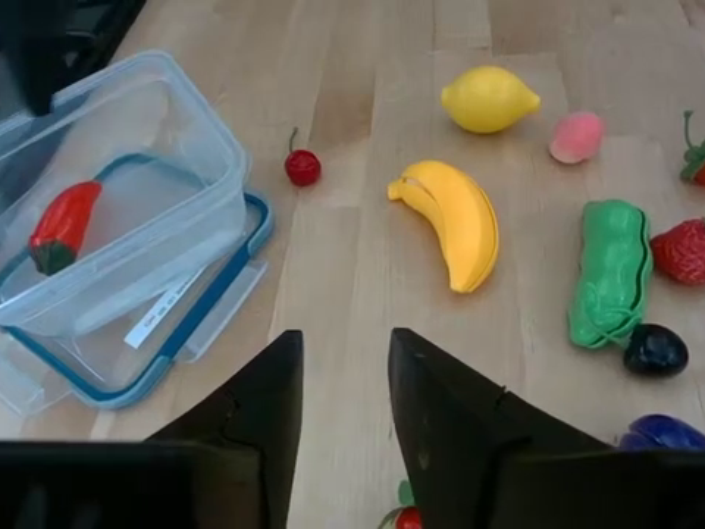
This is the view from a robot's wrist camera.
What distance lies between the red pepper and the tips of the gripper? No need to be exact.
It's 11 inches.

